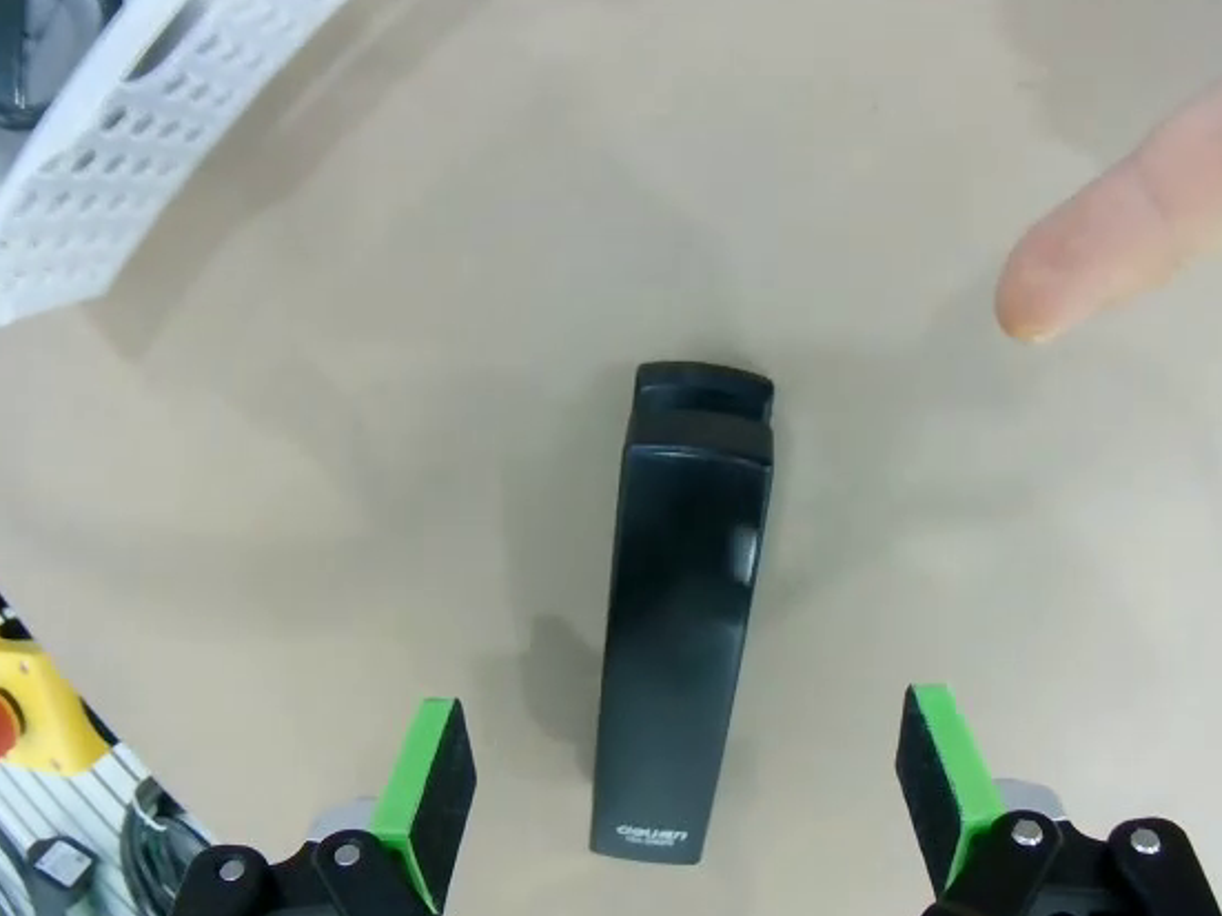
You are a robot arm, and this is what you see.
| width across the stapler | 27mm |
